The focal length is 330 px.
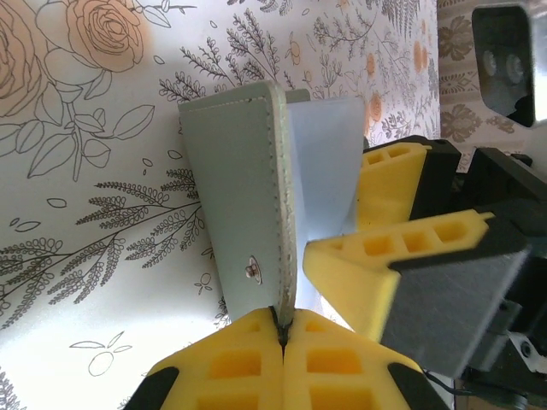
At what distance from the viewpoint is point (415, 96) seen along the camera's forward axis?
435 mm

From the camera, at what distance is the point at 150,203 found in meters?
0.129

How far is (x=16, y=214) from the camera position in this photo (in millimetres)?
95

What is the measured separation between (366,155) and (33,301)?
0.152 m

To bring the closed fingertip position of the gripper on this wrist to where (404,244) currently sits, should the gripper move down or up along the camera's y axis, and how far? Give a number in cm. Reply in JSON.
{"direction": "up", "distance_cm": 2.2}

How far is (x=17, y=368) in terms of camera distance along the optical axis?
9.6 centimetres

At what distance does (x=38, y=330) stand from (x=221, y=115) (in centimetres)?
8.5

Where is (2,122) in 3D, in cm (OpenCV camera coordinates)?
(-7.6, -2.3, 9.1)

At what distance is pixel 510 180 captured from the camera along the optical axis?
0.415 ft

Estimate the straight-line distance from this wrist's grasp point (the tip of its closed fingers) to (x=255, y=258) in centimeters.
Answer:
2.1

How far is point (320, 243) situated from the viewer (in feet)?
0.403

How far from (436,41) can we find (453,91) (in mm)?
104

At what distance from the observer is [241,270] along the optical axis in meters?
0.118

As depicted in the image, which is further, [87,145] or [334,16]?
[334,16]

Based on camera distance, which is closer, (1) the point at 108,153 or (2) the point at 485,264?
(2) the point at 485,264

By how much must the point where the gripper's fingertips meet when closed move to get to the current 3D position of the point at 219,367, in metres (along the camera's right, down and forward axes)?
(-0.014, 0.000, -0.024)

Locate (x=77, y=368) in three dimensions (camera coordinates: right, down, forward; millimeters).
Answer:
(-66, 54, 110)

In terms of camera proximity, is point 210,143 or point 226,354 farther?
point 210,143

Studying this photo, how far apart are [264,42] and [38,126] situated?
0.405ft

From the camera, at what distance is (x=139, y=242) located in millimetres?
126

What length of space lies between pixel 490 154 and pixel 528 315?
69 millimetres

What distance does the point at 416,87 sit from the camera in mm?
436

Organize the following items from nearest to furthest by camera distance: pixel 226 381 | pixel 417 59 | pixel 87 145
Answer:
pixel 226 381 < pixel 87 145 < pixel 417 59

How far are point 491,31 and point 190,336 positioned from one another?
175 millimetres

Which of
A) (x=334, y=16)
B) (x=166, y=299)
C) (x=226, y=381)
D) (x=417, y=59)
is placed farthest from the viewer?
(x=417, y=59)

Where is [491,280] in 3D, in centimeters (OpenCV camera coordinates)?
(6.3, 2.2, 9.7)

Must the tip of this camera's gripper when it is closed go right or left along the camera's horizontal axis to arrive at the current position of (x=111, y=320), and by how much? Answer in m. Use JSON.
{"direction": "left", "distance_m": 0.061}
